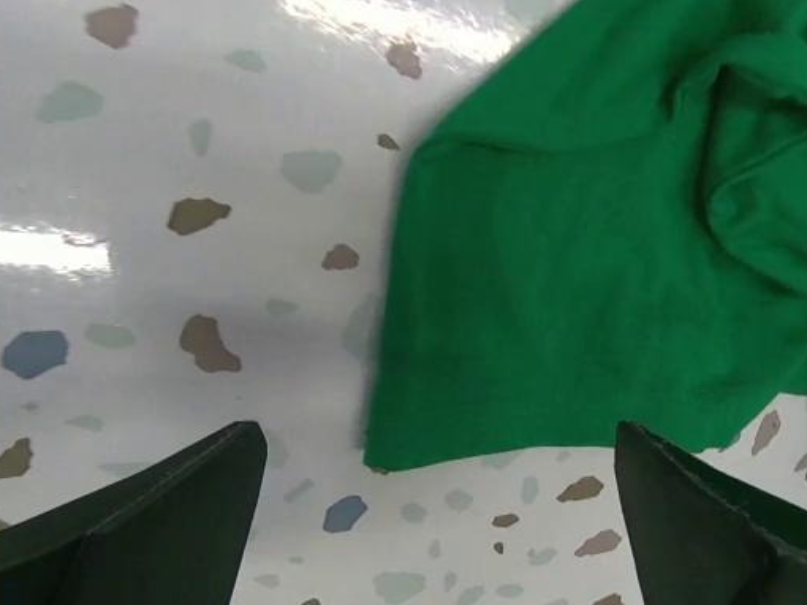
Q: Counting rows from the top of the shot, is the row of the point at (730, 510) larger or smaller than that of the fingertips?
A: larger
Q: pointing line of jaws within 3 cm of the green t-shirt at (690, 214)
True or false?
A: false
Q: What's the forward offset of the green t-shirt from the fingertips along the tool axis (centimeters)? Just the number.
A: 8.1
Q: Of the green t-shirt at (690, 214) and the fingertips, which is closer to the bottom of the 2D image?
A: the fingertips
